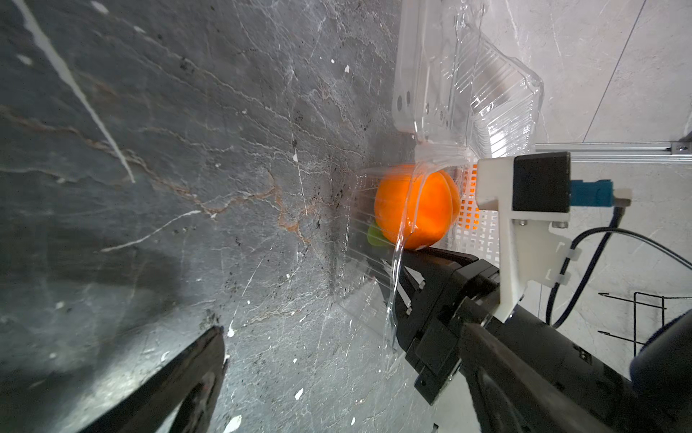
[INFO] the orange at (429, 229) L-R distance from jaws: right: 6.2 centimeters
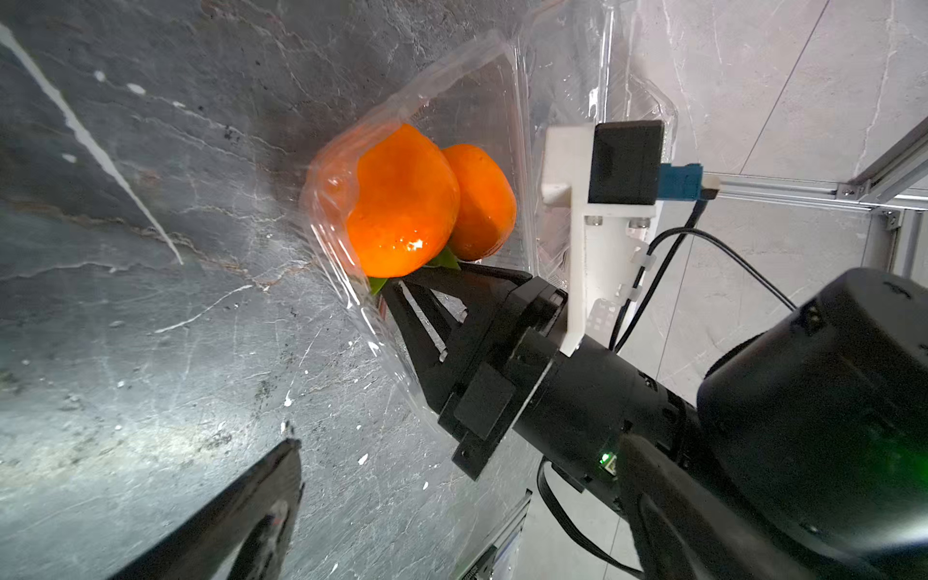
[INFO] the container at (556, 53) L-R distance from jaws: right: 9.4 centimeters
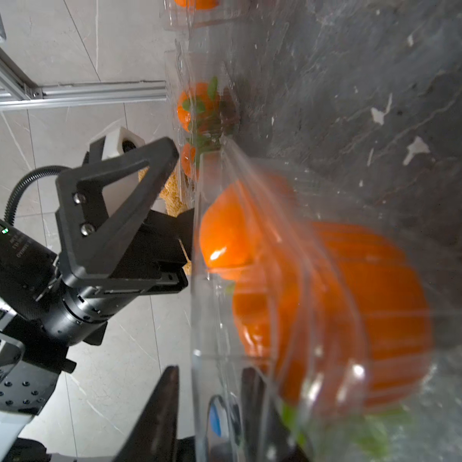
[INFO] the orange at (196, 97) L-R distance from jaws: left: 2.2 centimeters
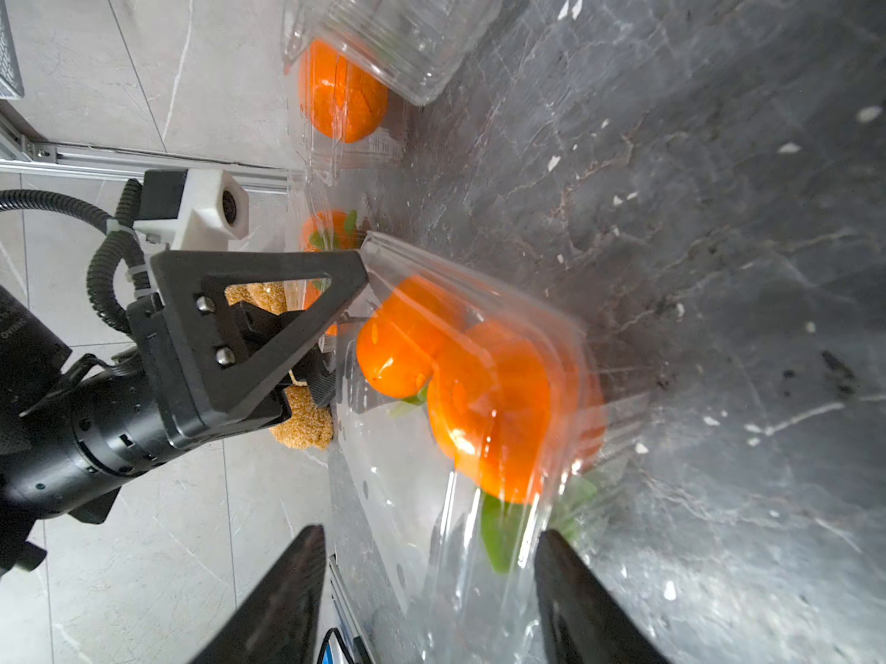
[INFO] the orange at (340, 93) L-R distance from jaws: left: 6.3 centimeters
